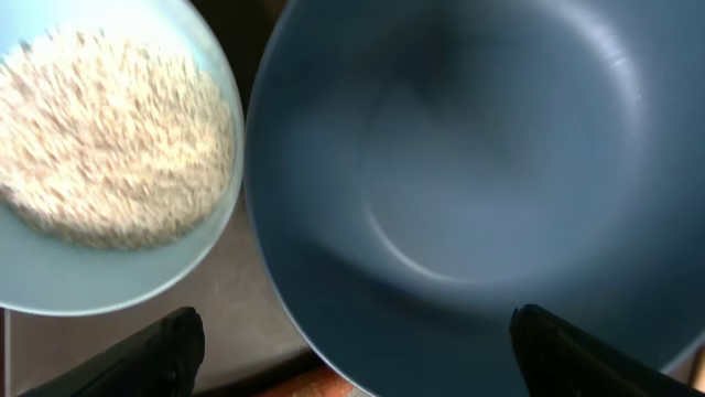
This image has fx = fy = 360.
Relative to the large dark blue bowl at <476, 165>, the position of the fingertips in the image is lower.
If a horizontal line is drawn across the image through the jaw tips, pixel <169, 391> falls below it.
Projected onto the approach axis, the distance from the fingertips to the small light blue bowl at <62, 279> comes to 1.4 in.
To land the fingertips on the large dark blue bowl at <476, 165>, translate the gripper 2.3 in right, 0.4 in up and 3.6 in forward.
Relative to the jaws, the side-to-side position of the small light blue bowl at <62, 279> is 4.3 in left.
